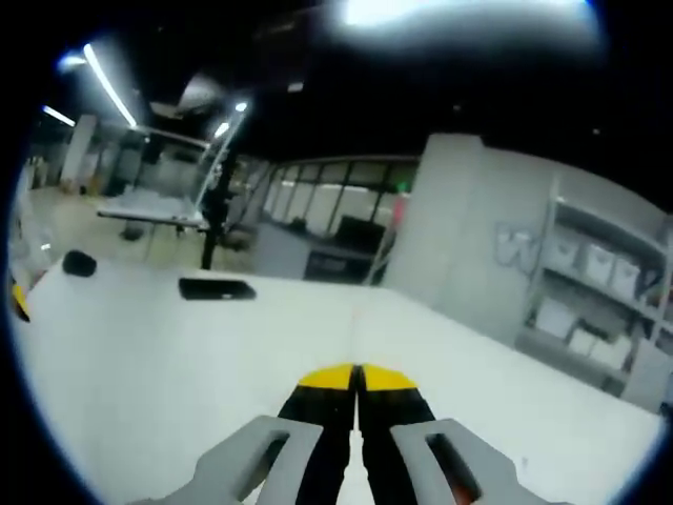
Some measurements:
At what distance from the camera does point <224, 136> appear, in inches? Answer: around 14.9 in
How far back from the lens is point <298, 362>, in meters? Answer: around 0.295 m
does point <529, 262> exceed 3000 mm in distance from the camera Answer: no
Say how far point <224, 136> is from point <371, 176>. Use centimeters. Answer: around 364.4 cm
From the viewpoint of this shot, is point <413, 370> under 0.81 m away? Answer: yes
